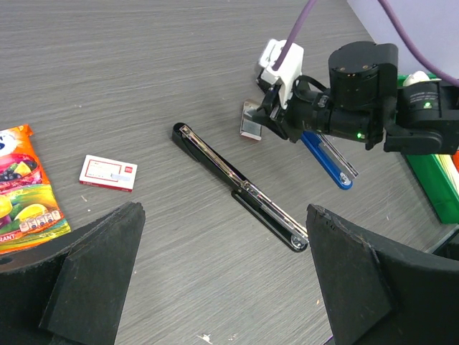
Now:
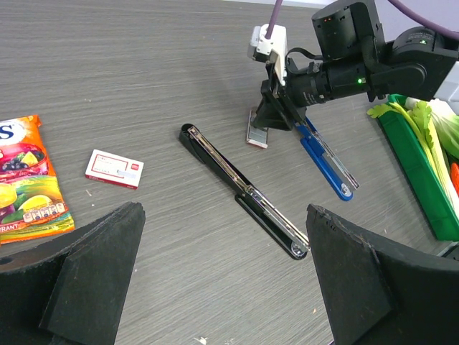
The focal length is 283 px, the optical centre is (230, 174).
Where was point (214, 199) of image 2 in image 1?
[211, 196]
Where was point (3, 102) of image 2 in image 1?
out of view
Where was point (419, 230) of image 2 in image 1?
[423, 214]
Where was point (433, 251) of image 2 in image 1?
[437, 236]
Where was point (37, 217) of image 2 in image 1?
[33, 226]
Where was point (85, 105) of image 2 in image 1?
[76, 111]
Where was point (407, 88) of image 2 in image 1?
moved
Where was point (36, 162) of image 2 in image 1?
[29, 172]
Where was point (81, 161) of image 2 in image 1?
[74, 167]
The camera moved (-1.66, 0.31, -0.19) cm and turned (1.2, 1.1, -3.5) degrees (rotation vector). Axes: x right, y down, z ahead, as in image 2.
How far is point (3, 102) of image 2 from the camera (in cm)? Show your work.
Match in image 1: out of view, so can't triangulate
Depth by eye ≈ 36.8 cm
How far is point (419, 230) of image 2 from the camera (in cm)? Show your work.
Match in image 1: (423, 214)
Lens distortion: small
Without the rotation = (423, 214) rotated by (-1.2, -1.1, 3.5) degrees = (413, 231)
Parallax in x = 413 − 419 = -6 px, too small to triangulate
Depth by eye ≈ 61.7 cm
